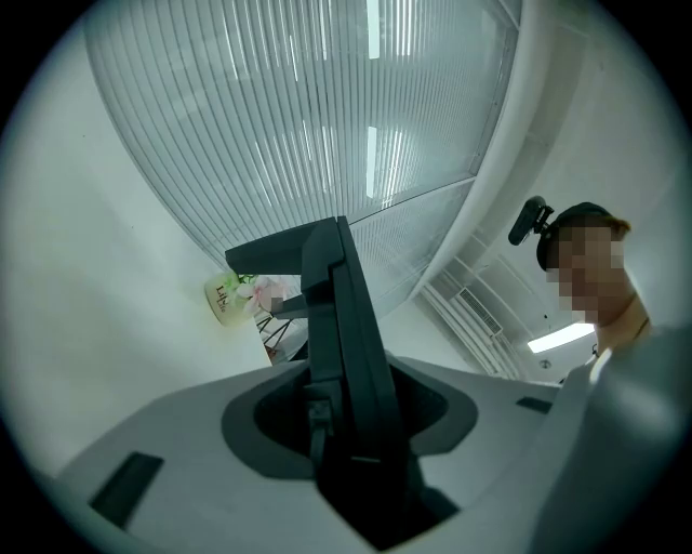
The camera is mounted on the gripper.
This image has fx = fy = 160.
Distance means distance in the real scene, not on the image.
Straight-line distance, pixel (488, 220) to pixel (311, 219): 2516 mm.
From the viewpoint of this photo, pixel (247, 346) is 334 mm away.
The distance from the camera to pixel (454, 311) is 2262 mm.
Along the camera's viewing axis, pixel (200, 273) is 287 mm out.
